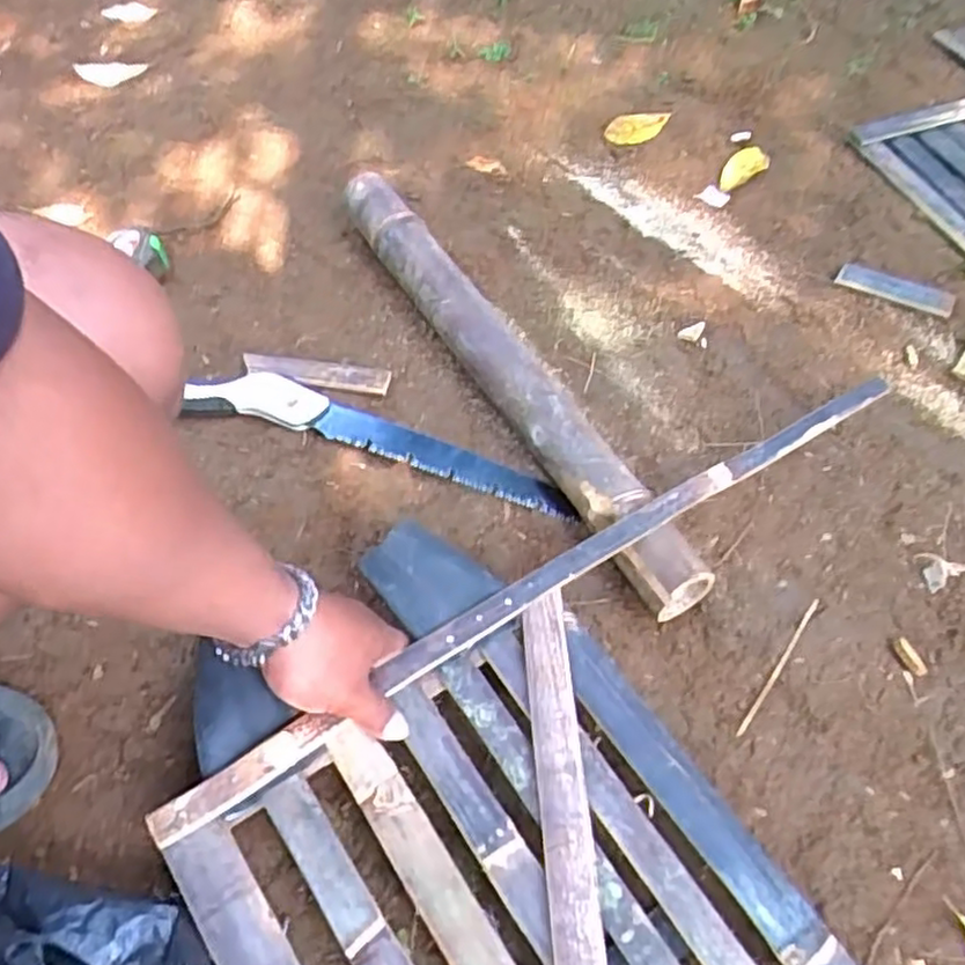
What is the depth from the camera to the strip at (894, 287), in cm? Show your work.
Edge pixels: (837, 272), (954, 307)
Physical size parallel to the image plane: about 12.5 cm
Size in the image = sqrt((954 - 837)^2 + (307 - 272)^2) = 122 px
Focal length: about 800 px
Distance from the camera = focal length * physical size / size in the image = 800 * 12.5 / 122 = 82.0 cm
